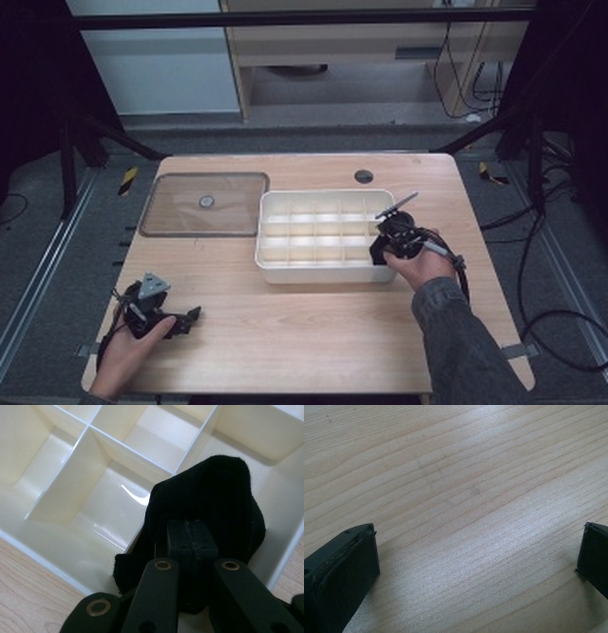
Prompt: Which is nearest the camera out of the spot at pixel (x=281, y=489) and the spot at pixel (x=213, y=579)?
Response: The spot at pixel (x=213, y=579)

Prompt: Farther one, the spot at pixel (x=47, y=560) or the spot at pixel (x=127, y=460)?
Response: The spot at pixel (x=127, y=460)

Prompt: Depth to the spot at pixel (x=142, y=511), please. [centimeters] Don't use digits.
Response: Sixteen centimetres

Prompt: Under 10 centimetres from the camera, the spot at pixel (x=212, y=444)? True or false?
Response: False

Prompt: What is the distance between the camera and the spot at pixel (x=35, y=452) (centimeters)? Don't use digits.
Response: Seventeen centimetres

Prompt: Compute the norm of the vector from the spot at pixel (x=127, y=460) to the spot at pixel (x=47, y=560). [centimeters] Don't use digits.
Response: Eight centimetres

